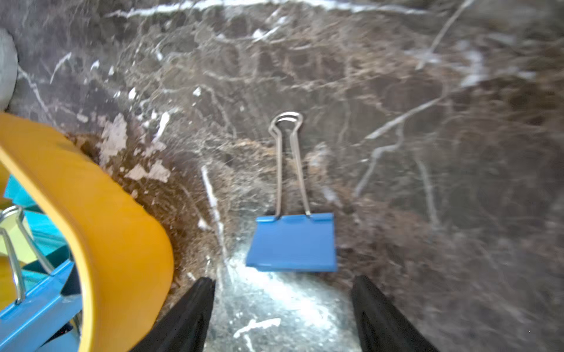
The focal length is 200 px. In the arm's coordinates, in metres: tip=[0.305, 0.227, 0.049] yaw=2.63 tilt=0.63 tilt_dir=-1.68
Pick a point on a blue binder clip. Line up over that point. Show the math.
Blue binder clip: at (292, 242)
Where the gripper would land: (296, 264)
Error right in the image ≈ 0.001 m
Error up in the image ≈ 0.017 m
Image right, in the arm's axes = (cos(yaw), sin(yaw)) = (cos(2.63), sin(2.63)) = (-0.872, 0.490)
Image up, in the arm's axes = (-sin(yaw), cos(yaw)) = (-0.490, -0.872)
Move = error right × image right + error up × image up = 0.001 × (-0.872, 0.490) + 0.017 × (-0.490, -0.872) = (-0.009, -0.014) m
Target = tip + move = (0.305, 0.227) + (-0.009, -0.014) = (0.296, 0.213) m
Distance to move = √((-0.009)² + (-0.014)²) = 0.017 m
Lined up to begin with (within 0.02 m)? 0.017 < 0.02, so yes
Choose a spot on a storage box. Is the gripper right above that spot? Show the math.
Storage box: at (122, 231)
Where the gripper would land: (296, 264)
Error right in the image ≈ -0.101 m
Error up in the image ≈ 0.021 m
Image right, in the arm's axes = (cos(yaw), sin(yaw)) = (cos(2.63), sin(2.63)) = (-0.872, 0.490)
Image up, in the arm's axes = (-sin(yaw), cos(yaw)) = (-0.490, -0.872)
Move = error right × image right + error up × image up = -0.101 × (-0.872, 0.490) + 0.021 × (-0.490, -0.872) = (0.078, -0.068) m
Target = tip + move = (0.305, 0.227) + (0.078, -0.068) = (0.383, 0.159) m
Distance to move = √(0.078² + (-0.068)²) = 0.103 m
Lined up (within 0.02 m)? 0.103 ≥ 0.02, so no
